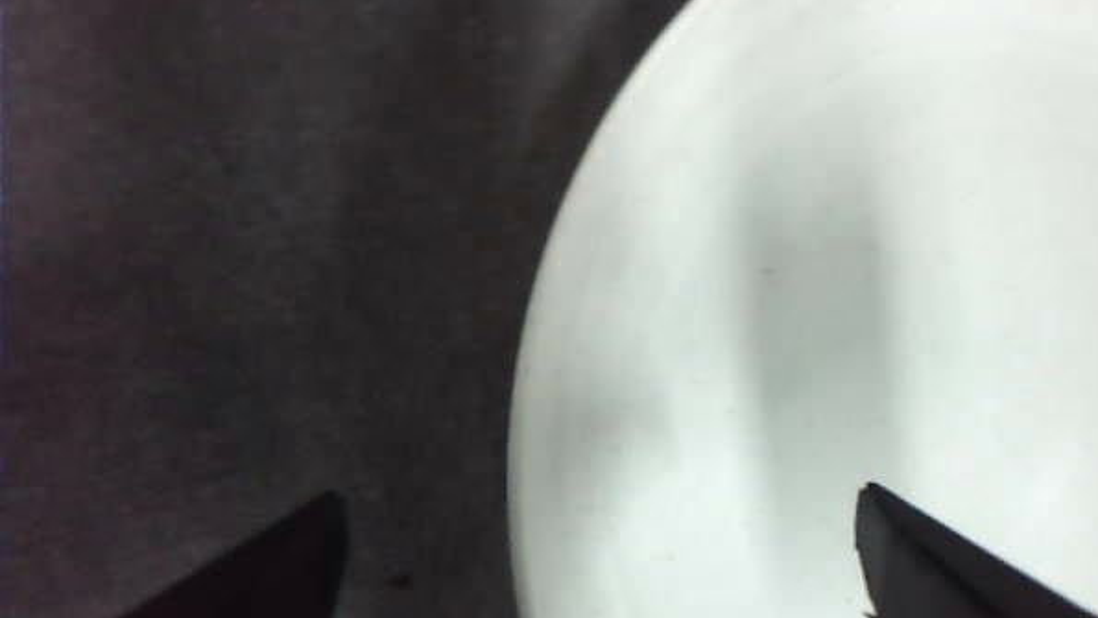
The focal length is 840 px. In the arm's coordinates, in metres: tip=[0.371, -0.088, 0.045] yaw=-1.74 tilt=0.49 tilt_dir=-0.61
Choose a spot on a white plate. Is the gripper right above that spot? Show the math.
White plate: pixel (888, 238)
Where the gripper would land: (598, 504)
Error right in the image ≈ 0.059 m
Error up in the image ≈ 0.046 m
Image right, in the arm's axes = (cos(yaw), sin(yaw)) = (cos(-1.74), sin(-1.74)) = (-0.168, -0.986)
Image up, in the arm's axes = (-sin(yaw), cos(yaw)) = (0.986, -0.168)
Move = error right × image right + error up × image up = 0.059 × (-0.168, -0.986) + 0.046 × (0.986, -0.168) = (0.035, -0.066) m
New position = tip + move = (0.371, -0.088) + (0.035, -0.066) = (0.406, -0.154) m
Distance to move = √(0.035² + (-0.066)²) = 0.075 m
Lined up (within 0.02 m)? 0.075 ≥ 0.02, so no
